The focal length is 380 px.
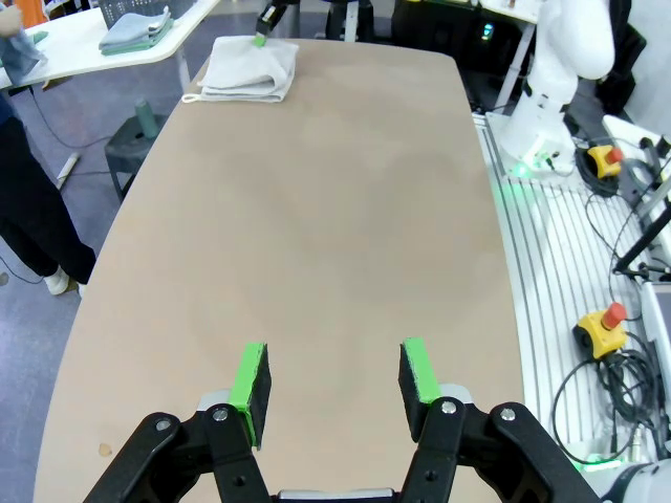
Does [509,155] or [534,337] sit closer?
[534,337]

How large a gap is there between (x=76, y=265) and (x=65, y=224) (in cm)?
21.1

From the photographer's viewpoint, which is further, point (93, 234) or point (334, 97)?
point (93, 234)

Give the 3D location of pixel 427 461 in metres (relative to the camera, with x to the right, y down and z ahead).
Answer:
(0.022, 0.049, 0.081)

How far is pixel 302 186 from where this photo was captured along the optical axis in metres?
0.574

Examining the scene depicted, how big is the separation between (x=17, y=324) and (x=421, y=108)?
1826 millimetres

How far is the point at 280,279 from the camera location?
48.7 centimetres

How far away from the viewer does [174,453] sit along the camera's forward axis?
89mm

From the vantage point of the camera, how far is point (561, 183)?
807 mm

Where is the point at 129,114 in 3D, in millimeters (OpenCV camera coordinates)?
(-1299, -912, 2055)

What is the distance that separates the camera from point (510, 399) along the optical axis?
409 mm

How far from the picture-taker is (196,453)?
0.093m

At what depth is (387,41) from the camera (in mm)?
2373

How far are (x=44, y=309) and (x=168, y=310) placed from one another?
1.406m

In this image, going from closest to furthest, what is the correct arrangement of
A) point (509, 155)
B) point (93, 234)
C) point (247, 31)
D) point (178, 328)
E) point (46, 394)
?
point (178, 328), point (509, 155), point (46, 394), point (93, 234), point (247, 31)

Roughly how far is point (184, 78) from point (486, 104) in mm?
1876

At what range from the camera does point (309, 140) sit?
0.630 metres
